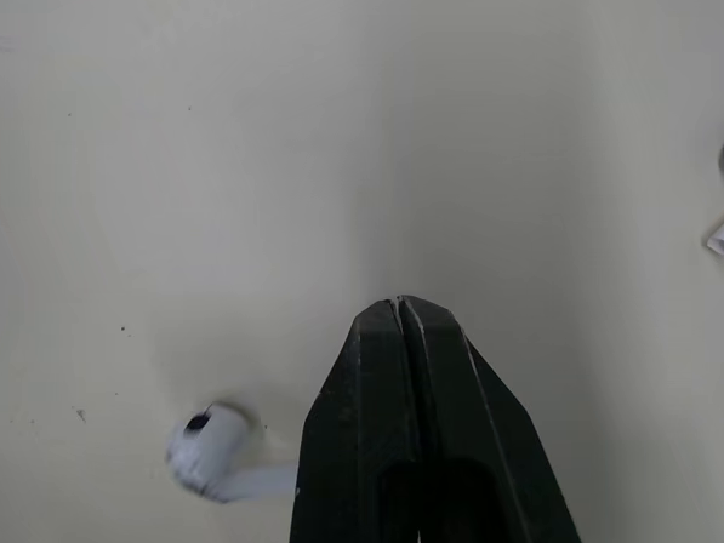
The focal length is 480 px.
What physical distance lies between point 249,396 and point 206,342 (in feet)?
0.054

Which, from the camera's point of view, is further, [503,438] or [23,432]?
[23,432]

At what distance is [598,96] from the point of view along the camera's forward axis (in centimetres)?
10.7

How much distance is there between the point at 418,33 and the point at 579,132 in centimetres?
4.3

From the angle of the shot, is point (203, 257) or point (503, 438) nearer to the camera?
point (503, 438)

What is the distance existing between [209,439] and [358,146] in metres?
0.077

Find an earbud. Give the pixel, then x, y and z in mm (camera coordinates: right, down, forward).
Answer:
(214, 461), at (-35, 45, 111)

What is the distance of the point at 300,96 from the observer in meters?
0.103

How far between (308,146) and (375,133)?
15 millimetres

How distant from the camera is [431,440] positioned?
0.202 ft

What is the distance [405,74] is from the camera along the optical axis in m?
0.103

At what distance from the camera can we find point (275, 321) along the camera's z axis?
11.0 cm

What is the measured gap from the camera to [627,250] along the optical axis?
0.373 feet

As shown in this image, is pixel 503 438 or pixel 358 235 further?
pixel 358 235

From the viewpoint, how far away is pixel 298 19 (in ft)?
0.331

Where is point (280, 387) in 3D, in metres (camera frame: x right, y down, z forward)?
(-0.019, 0.028, 0.113)

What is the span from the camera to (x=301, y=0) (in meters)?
0.100

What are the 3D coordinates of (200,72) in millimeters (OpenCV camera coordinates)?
(-35, -43, 101)
